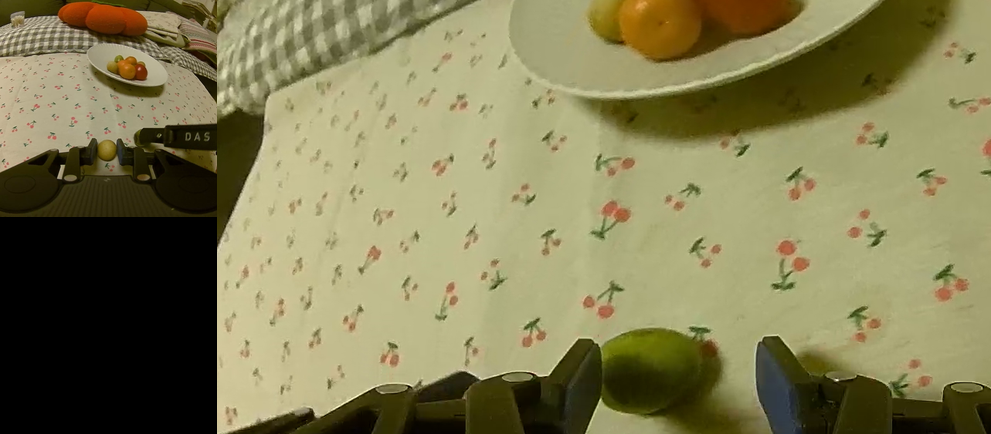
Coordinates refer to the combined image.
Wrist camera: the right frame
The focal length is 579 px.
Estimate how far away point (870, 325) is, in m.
0.173
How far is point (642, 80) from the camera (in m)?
0.228
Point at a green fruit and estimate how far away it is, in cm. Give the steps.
Pixel: (652, 369)
Edge pixels: (654, 328), (656, 414)
Size in pixels = sqrt((656 - 654)**2 + (414 - 328)**2) = 86 px
Actual size ~ 2.7 cm
Depth = focal length * actual size / size in pixels = 579 * 2.7 / 86 = 18.2 cm
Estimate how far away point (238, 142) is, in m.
0.522
